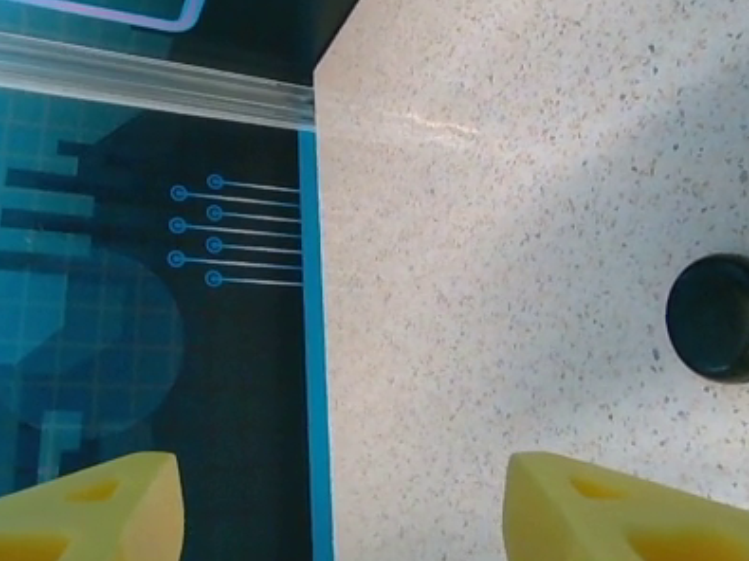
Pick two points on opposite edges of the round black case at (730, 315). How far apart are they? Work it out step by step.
Actual size ≈ 4.7 cm
Edges: (730, 254), (730, 381)
Apparent size = 381 - 254 = 127 px
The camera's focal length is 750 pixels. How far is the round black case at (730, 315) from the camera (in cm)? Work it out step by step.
Distance = focal length * actual size / apparent size = 750 * 4.7 / 127 = 27.8 cm
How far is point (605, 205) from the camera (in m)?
0.366
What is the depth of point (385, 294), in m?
0.587
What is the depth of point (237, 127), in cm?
84.8
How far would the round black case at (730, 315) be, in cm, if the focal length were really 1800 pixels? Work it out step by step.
Distance = focal length * actual size / apparent size = 1800 * 4.7 / 127 = 66.6 cm
